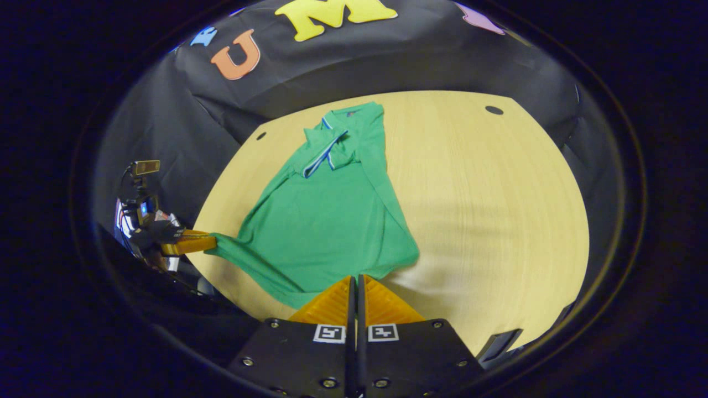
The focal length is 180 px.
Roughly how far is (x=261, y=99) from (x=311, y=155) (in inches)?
22.51

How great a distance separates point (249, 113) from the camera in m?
0.665

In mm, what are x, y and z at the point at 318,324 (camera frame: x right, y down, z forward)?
(-17, 65, 65)

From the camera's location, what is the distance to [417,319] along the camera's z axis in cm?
7.3

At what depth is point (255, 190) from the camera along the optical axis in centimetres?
40.2

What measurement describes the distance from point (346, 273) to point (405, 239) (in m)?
0.094

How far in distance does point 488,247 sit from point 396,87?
600 mm

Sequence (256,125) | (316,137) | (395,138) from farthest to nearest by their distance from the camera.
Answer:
(256,125) → (316,137) → (395,138)

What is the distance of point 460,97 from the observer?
37.9 centimetres

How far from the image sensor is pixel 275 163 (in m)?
0.438

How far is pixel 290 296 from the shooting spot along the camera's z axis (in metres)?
0.219

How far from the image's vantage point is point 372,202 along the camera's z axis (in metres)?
0.270

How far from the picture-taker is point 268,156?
0.481m

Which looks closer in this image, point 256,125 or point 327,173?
point 327,173

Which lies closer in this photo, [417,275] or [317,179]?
[417,275]

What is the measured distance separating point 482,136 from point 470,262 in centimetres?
29.2

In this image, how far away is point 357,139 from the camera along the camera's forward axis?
1.218 ft

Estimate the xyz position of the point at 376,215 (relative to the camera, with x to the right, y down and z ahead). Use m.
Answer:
(0.032, 0.019, 0.255)

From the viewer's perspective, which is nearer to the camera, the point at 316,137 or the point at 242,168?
the point at 316,137

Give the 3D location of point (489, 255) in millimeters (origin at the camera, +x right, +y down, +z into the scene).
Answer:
(174, 75, 172)

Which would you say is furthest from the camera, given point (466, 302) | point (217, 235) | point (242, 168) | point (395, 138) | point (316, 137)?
point (242, 168)

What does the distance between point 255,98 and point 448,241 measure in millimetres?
915

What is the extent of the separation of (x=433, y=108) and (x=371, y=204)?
1.194ft
